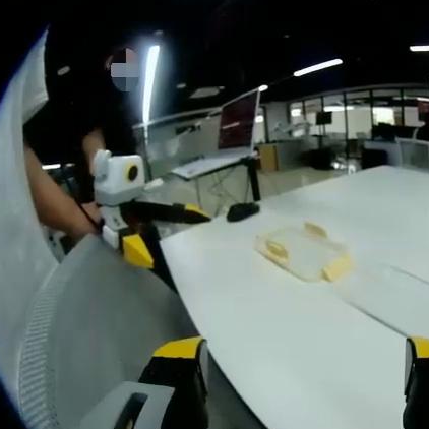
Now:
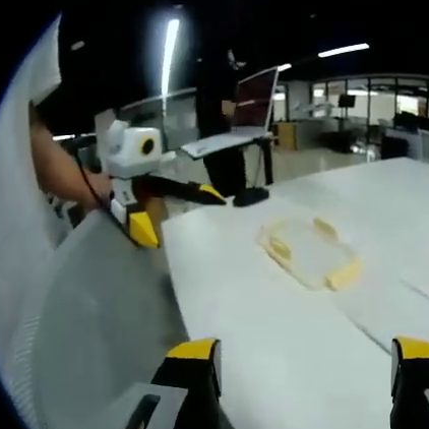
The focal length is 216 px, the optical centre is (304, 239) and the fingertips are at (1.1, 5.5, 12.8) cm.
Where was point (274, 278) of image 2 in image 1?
[273, 277]
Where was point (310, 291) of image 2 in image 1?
[308, 284]
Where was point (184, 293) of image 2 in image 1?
[190, 300]
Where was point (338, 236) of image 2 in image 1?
[328, 235]
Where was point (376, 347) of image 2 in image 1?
[377, 323]
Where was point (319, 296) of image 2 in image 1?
[317, 287]
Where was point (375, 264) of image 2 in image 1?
[366, 256]
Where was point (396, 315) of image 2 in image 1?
[393, 297]
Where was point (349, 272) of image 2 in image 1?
[343, 265]
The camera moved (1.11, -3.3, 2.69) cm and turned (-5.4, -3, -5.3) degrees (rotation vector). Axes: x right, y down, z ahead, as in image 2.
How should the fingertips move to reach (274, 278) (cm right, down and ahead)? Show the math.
Same point in image 1: (273, 277)
Lens distortion: small
Without the rotation = (273, 277) rotated by (5.4, 3, 5.3) degrees = (282, 254)
Parallax in y = 254 - 278 = -24 px
Pixels from centre = 254 - 239 = 15 px
Depth = (focal length * move down - pixels from centre * move ahead) / parallax = (216 * (-3.3) - 15 * 2.69) / (-24) = (-712.8 - 40.35) / (-24) = -753.15 / (-24) = 31.4 cm
Right of the camera = (x - centre x) * depth / focal length = (274 - 304) * 31.4 / 216 = -4.4 cm
Down from the camera = (y - centre y) * depth / focal length = (278 - 239) * 31.4 / 216 = 5.7 cm
From the fingertips = (right, down, depth) - fingertips = (-4.4, 5.7, 31.4) - (1.1, 5.5, 12.8) = (-5.5, 0.2, 18.6) cm
Between the fingers? no
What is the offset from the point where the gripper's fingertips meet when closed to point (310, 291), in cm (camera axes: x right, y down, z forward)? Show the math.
Same point in image 1: (308, 284)
Lens distortion: small
Without the rotation = (308, 284) rotated by (5.4, 3, 5.3) degrees = (316, 264)
Parallax in y = 264 - 291 = -27 px
Pixels from centre = 264 - 239 = 25 px
Depth = (focal length * move down - pixels from centre * move ahead) / parallax = (216 * (-3.3) - 25 * 2.69) / (-27) = (-712.8 - 67.25) / (-27) = -780.05 / (-27) = 28.9 cm
Right of the camera = (x - centre x) * depth / focal length = (310 - 304) * 28.9 / 216 = 0.8 cm
Down from the camera = (y - centre y) * depth / focal length = (291 - 239) * 28.9 / 216 = 7.0 cm
From the fingertips = (right, down, depth) - fingertips = (0.8, 7.0, 28.9) - (1.1, 5.5, 12.8) = (-0.3, 1.5, 16.1) cm
Between the fingers? no
